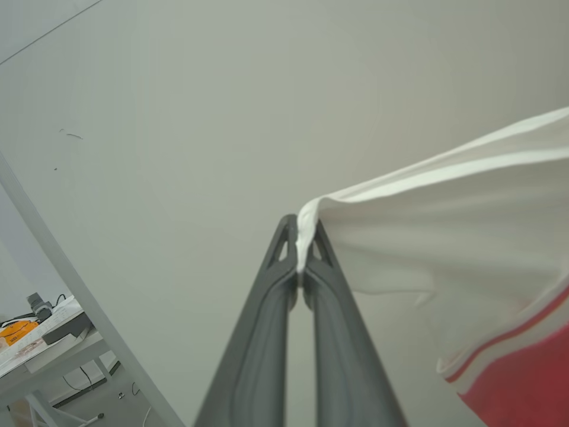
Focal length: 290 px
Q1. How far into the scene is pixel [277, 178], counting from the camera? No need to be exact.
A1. Roughly 40 cm

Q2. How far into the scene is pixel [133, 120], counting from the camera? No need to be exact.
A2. Roughly 38 cm

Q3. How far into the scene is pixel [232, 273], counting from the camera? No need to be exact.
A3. Roughly 44 cm

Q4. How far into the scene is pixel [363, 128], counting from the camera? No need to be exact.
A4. Roughly 40 cm

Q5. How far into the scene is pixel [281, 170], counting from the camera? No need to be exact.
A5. Roughly 40 cm

